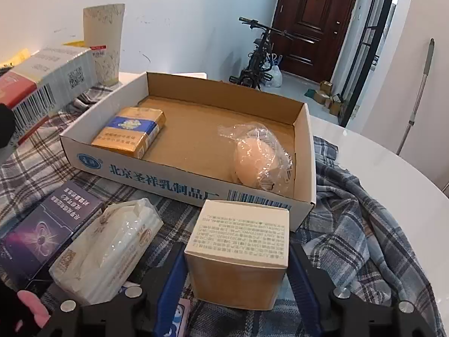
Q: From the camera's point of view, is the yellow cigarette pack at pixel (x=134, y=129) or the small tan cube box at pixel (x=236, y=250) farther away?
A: The yellow cigarette pack
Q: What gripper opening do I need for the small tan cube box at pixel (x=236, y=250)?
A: About 1.9 in
